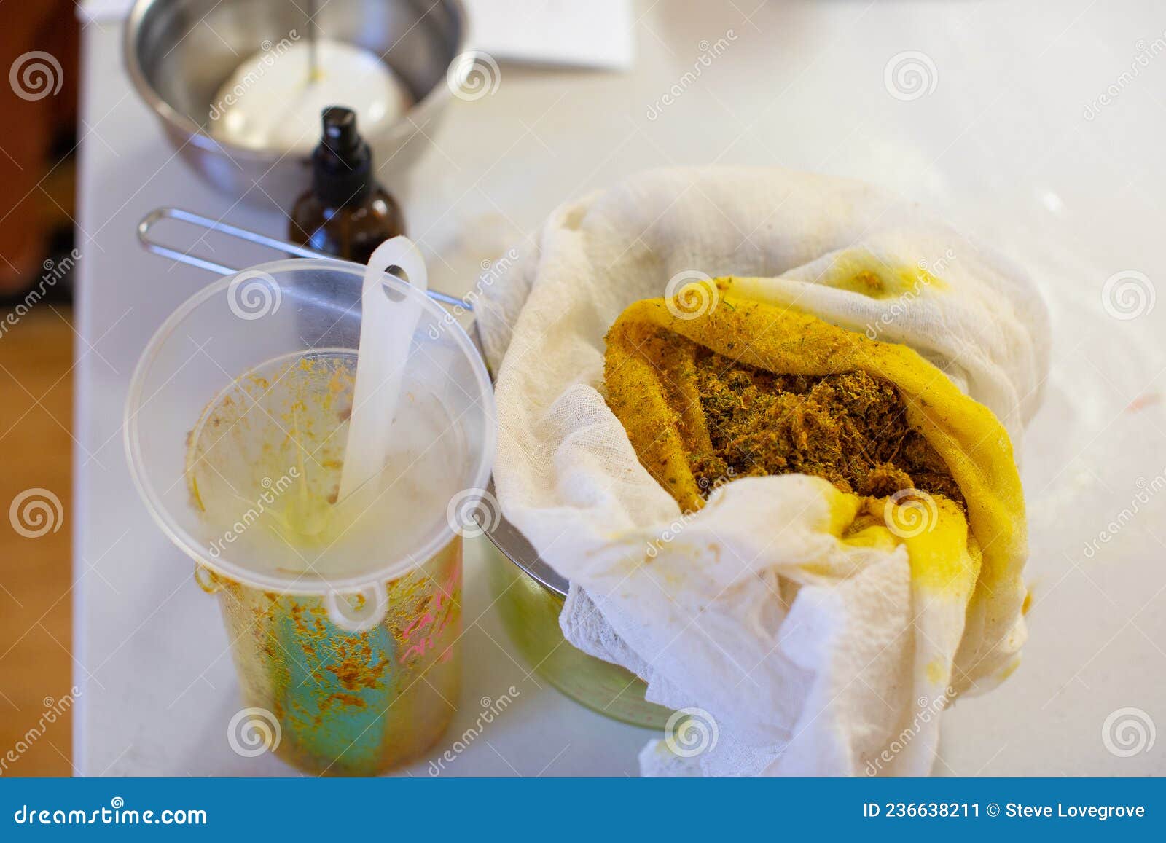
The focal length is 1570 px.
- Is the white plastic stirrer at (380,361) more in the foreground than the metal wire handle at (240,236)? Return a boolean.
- True
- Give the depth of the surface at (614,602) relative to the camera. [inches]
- 24.9 inches from the camera.
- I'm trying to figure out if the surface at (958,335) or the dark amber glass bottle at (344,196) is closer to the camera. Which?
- The surface at (958,335) is nearer the lens.
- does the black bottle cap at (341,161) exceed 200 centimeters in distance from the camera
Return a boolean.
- False
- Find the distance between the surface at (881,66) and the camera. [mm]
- 1014 millimeters or so.
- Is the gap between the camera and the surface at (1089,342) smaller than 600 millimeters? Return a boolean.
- False
